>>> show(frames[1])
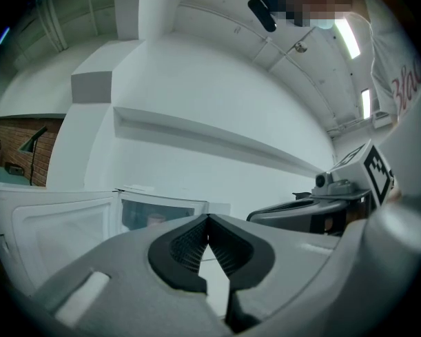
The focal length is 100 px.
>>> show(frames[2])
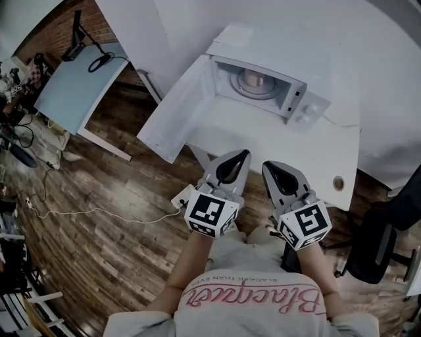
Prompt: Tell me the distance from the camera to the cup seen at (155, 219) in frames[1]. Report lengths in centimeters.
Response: 39.9 cm

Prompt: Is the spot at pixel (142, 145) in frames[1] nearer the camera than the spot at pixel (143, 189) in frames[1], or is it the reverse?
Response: the spot at pixel (143, 189) in frames[1]

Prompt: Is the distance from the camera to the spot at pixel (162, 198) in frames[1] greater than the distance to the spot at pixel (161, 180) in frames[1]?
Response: no

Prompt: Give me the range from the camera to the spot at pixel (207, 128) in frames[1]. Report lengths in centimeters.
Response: 73.5 cm

